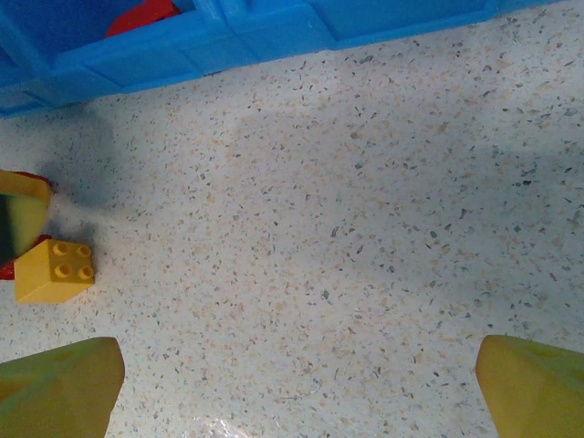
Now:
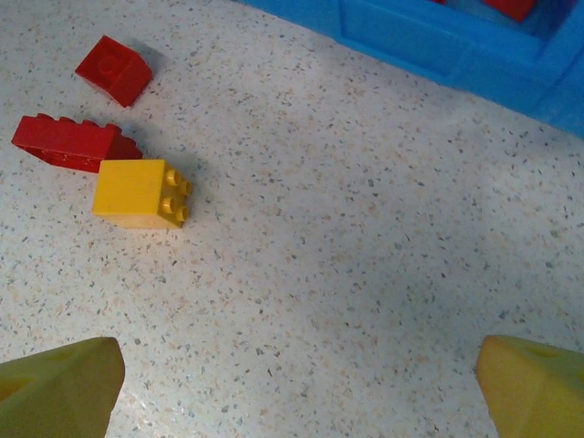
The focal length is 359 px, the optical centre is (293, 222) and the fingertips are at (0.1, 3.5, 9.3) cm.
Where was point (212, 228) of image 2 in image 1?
[112, 273]
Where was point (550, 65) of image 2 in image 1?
[211, 19]
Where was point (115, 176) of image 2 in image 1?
[24, 268]
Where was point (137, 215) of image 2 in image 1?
[43, 289]
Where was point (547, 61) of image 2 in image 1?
[207, 18]
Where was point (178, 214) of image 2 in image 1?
[80, 274]
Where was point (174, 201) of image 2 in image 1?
[67, 266]
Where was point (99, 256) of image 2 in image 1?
[53, 332]
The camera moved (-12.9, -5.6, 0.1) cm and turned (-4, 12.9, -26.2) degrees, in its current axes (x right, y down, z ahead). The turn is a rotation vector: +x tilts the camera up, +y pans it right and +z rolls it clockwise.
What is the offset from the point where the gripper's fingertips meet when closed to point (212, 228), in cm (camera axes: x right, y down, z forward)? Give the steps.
Match in image 1: (112, 273)
Lens distortion: small
Corrected for the turn = (112, 273) rotated by (4, -12.9, 26.2) degrees = (-1, 136)
Parallax in x = -1 - 212 = -213 px
Pixels from centre = -1 - 293 = -294 px
Depth = (focal length · move right - pixels from centre · move ahead) / parallax = (359 · (-12.9) - (-294) · 0.1) / (-213) = (-4631.1 - (-29.4)) / (-213) = -4601.7 / (-213) = 21.6 cm
Right of the camera = (x - centre x) · depth / focal length = (212 - 293) · 21.6 / 359 = -4.9 cm
Down from the camera = (y - centre y) · depth / focal length = (228 - 222) · 21.6 / 359 = 0.4 cm
Offset = (right, down, depth) - fingertips = (-4.9, 0.4, 21.6) - (0.1, 3.5, 9.3) = (-5.0, -3.1, 12.3) cm
Would closing now pinch that exact spot? no
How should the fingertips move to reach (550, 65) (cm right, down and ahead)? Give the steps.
Match in image 1: (211, 19)
Lens distortion: small
Corrected for the turn = (211, 19) rotated by (4, -12.9, 26.2) degrees = (235, -62)
Parallax in x = 235 - 550 = -315 px
Pixels from centre = 235 - 293 = -58 px
Depth = (focal length · move right - pixels from centre · move ahead) / parallax = (359 · (-12.9) - (-58) · 0.1) / (-315) = (-4631.1 - (-5.8)) / (-315) = -4625.3 / (-315) = 14.7 cm
Right of the camera ≈ 10.7 cm
Down from the camera ≈ -6.5 cm
Offset = (right, down, depth) - fingertips = (10.7, -6.5, 14.7) - (0.1, 3.5, 9.3) = (10.6, -10.0, 5.4) cm
Would closing now pinch that exact spot? no
